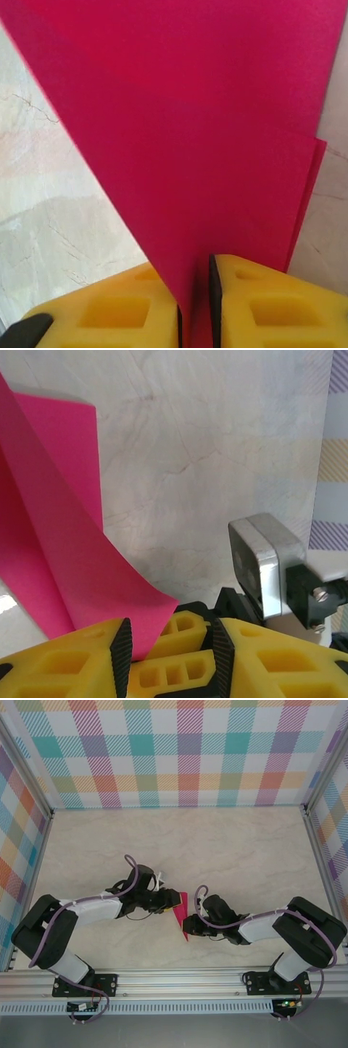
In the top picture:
Prompt: How far to the side of the end effector does the paper at (179, 43) lie? Use a full sentence.
Response: I need to move sideways to line up with the paper at (179, 43), and the move is 0.4 centimetres to the left.

Prompt: Looking through the wrist camera, do I go up or down to face the paper at (179, 43) head-on? Use a full sentence.
Response: To aim directly at the paper at (179, 43), the end effector must shift, in its own camera frame, up.

Prompt: Forward gap along the tool axis between gripper tips and the paper at (179, 43)? Use a full sentence.
Response: Measured along the approach axis, the fingertips are short of the paper at (179, 43) by 0.9 centimetres.

